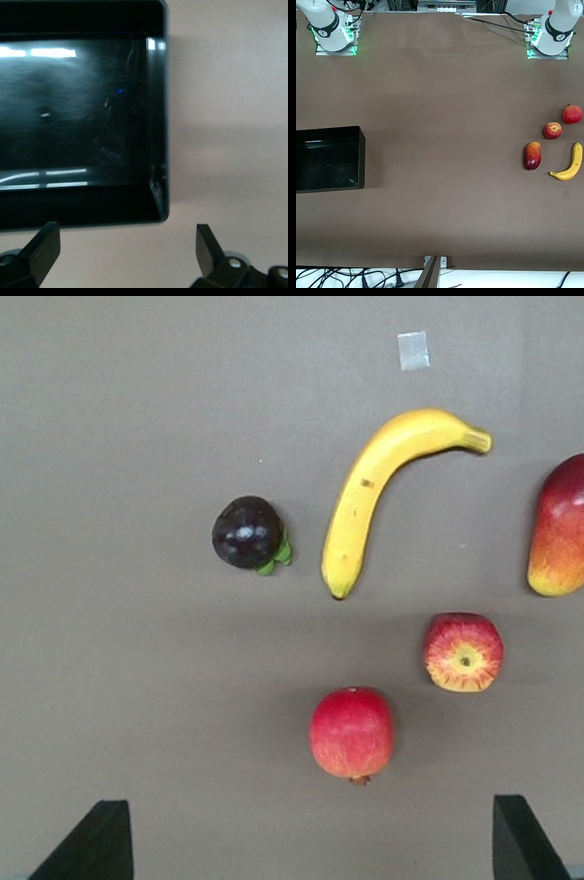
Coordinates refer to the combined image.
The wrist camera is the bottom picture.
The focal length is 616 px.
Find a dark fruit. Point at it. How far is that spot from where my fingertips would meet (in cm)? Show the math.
Where the fingertips would meet: pixel (316, 811), depth ≈ 16.4 cm
Dark fruit: pixel (249, 534), depth ≈ 50.4 cm
Forward = object depth − fingertip depth = 50.4 − 16.4 = 34.0 cm
Right of the fingertips ≈ -7.6 cm
Down from the fingertips ≈ -10.0 cm
Straight-line distance = √(forward² + right² + down²) = √(34.0² + (-7.6)² + (-10.0)²) = 36.2 cm
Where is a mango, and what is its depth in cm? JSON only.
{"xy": [575, 524], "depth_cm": 48.1}
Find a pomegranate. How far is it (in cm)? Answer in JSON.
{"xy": [353, 731], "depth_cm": 52.3}
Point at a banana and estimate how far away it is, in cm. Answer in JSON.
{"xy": [367, 485], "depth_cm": 50.7}
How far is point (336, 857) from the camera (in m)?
0.611
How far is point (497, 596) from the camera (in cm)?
55.2
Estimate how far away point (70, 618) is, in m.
0.585
